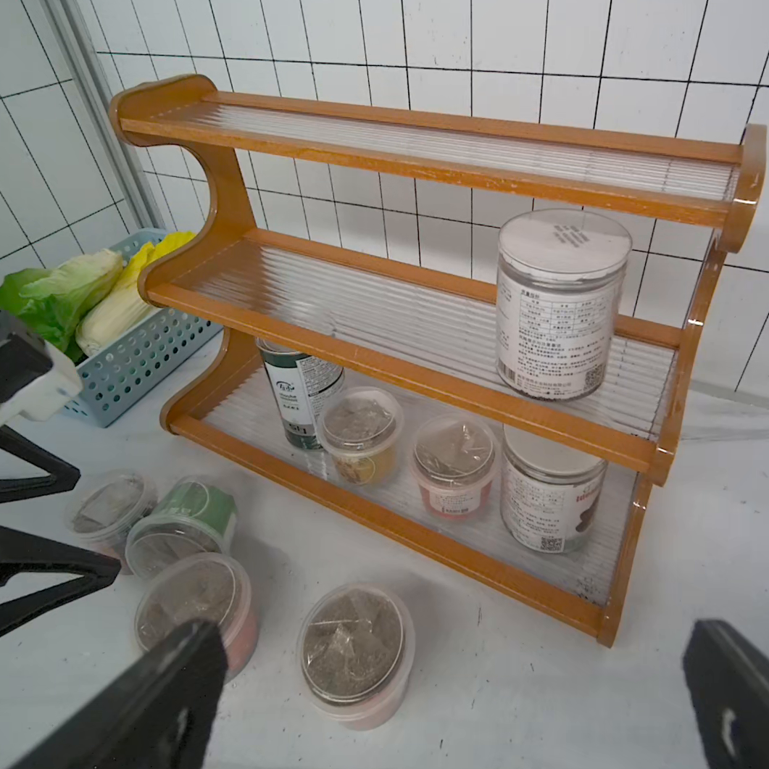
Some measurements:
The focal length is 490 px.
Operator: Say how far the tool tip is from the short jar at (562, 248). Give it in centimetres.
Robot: 24.8
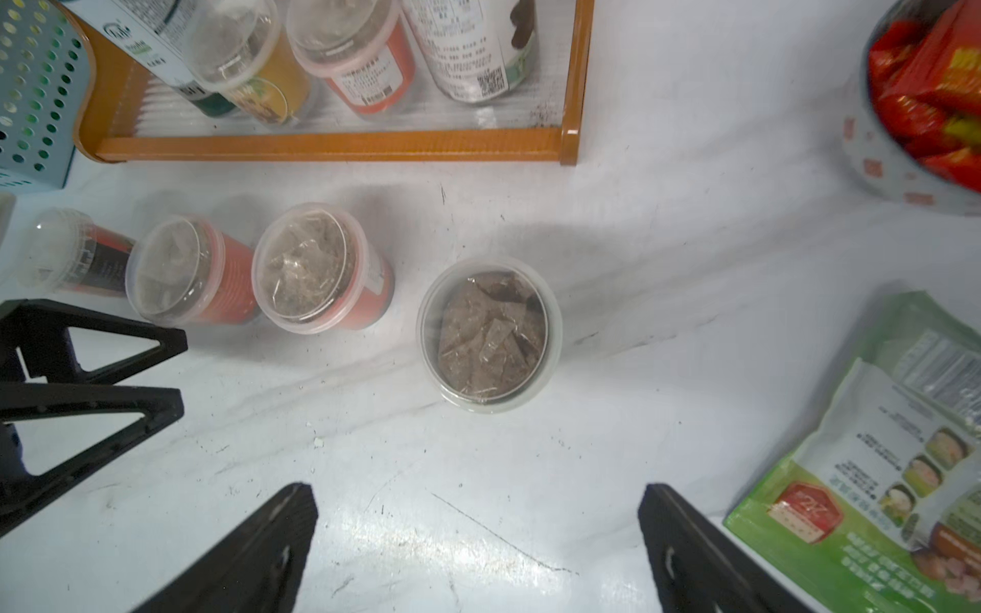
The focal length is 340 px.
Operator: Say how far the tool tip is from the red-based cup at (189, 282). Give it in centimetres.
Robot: 25.7
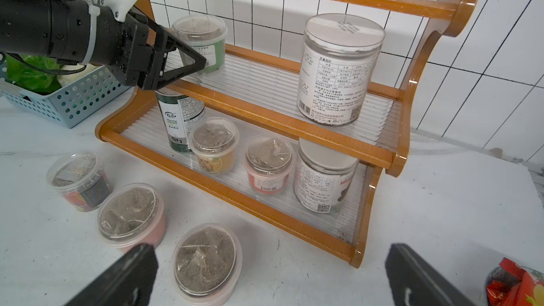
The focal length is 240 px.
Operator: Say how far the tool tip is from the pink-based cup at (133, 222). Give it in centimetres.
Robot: 28.4
